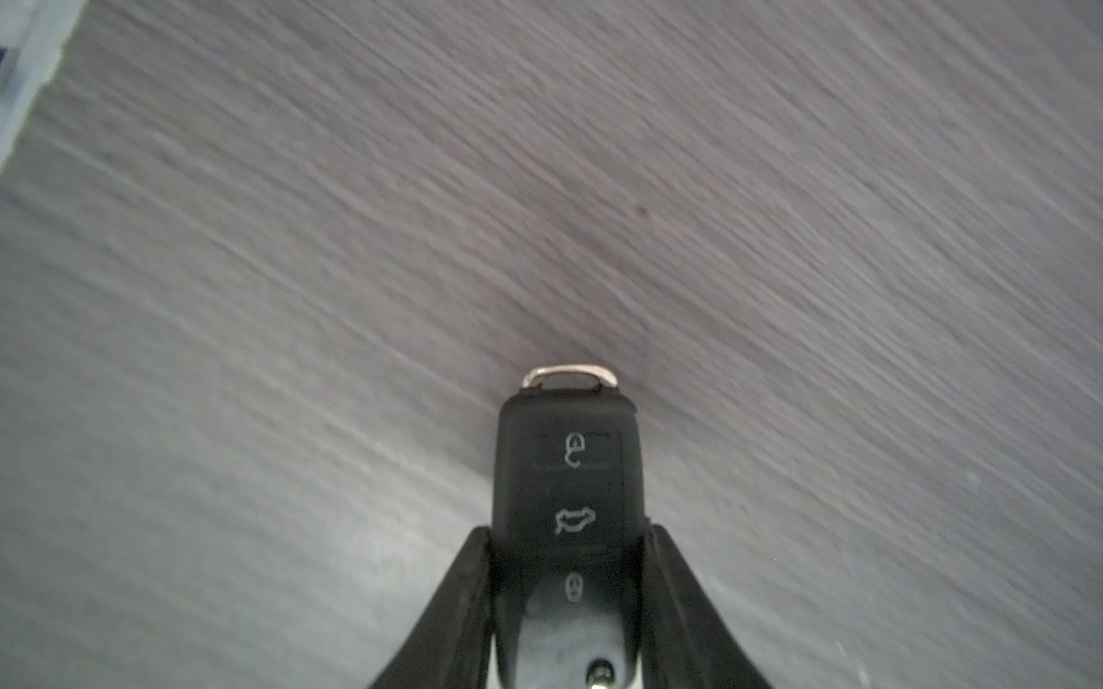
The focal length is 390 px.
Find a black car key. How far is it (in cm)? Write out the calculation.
Pixel: (569, 525)
Opposite edges: (491, 526), (646, 526)
Span in pixels = 646 - 491 = 155 px
Real span ≈ 3.3 cm
Distance = focal length × real span / span in pixels = 390 × 3.3 / 155 = 8.3 cm
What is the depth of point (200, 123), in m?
0.096
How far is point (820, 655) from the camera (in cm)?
12.7
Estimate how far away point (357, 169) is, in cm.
10.0
